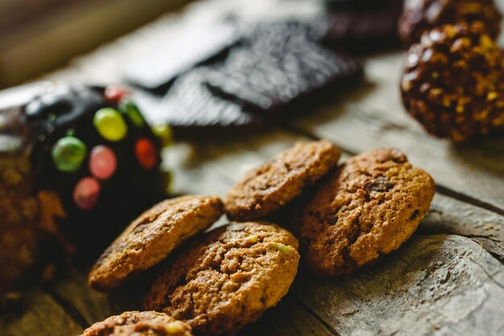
Camera distance of the chocolate chip cookie near (364,211) (centimeters)?
26.0 cm
Of the two, point (365,258) and point (457,108), which is closest to the camera?
point (365,258)
Checking: how far is the green candy near (68,153) from my camera right now (centimeters)?
29.1 cm
Along the viewing direction, how far away is point (489,190) (centimeters)?
28.9 cm
How much distance lies between the green candy near (68,153) and point (489,190), point to point (centimeters)?
16.5 cm
Any idea how far the chocolate chip cookie near (364,211) is from point (365,258) (centimeters)?
1.7 cm
